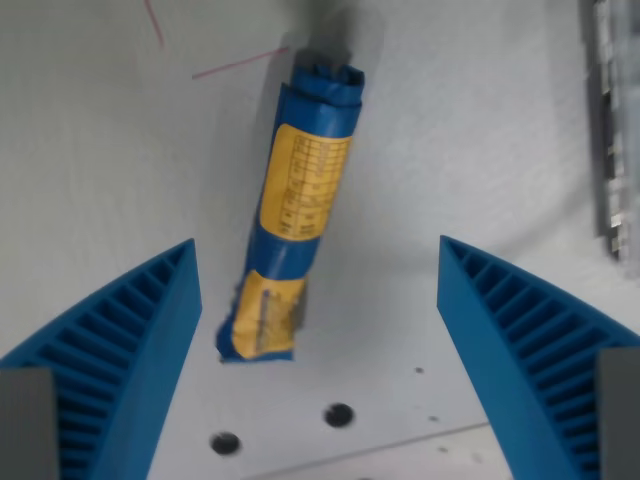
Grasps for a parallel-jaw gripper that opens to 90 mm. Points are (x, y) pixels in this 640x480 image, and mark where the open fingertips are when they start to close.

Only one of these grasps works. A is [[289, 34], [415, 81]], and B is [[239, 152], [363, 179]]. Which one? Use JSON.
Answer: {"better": "B", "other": "slips"}

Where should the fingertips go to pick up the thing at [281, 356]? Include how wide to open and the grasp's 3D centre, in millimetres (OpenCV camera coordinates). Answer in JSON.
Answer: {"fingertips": [[233, 207], [341, 229]], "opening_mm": 54, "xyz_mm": [-17, -13, 291]}

